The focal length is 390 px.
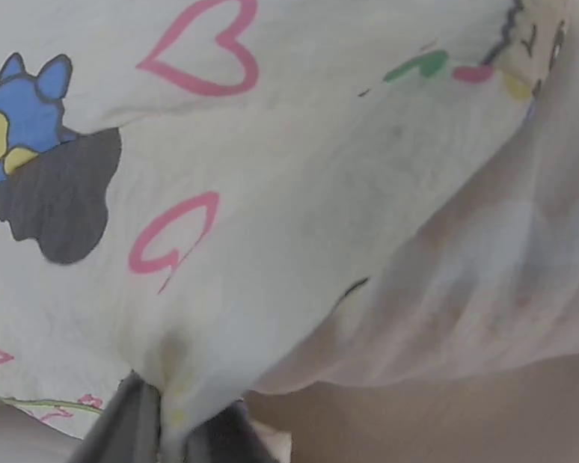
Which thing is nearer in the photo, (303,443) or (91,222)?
(91,222)

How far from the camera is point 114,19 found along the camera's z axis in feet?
0.230

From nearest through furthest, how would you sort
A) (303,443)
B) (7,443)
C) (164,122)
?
(164,122), (7,443), (303,443)

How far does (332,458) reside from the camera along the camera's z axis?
478mm

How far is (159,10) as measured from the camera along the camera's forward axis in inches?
2.73

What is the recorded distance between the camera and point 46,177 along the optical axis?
73 mm

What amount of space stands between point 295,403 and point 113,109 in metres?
0.496

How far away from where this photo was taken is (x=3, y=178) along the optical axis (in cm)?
7.7

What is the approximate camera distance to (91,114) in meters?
0.073

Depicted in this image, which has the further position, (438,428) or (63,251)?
(438,428)

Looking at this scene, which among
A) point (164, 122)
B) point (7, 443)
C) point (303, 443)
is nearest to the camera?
point (164, 122)

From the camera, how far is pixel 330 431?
48.8 centimetres

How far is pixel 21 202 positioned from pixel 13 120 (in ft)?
0.071

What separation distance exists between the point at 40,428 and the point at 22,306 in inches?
12.17

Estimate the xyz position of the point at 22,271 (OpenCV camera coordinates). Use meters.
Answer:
(-0.062, 0.012, 0.077)

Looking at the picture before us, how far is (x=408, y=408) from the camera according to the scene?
19.53 inches

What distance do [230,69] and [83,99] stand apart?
33mm

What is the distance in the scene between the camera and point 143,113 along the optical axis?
73mm

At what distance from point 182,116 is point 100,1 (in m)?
0.034

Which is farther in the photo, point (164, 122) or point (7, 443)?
point (7, 443)

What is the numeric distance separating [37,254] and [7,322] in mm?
25

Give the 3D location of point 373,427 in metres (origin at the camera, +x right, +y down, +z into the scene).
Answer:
(0.116, 0.245, 0.490)

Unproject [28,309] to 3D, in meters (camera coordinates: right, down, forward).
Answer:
(-0.062, 0.022, 0.081)
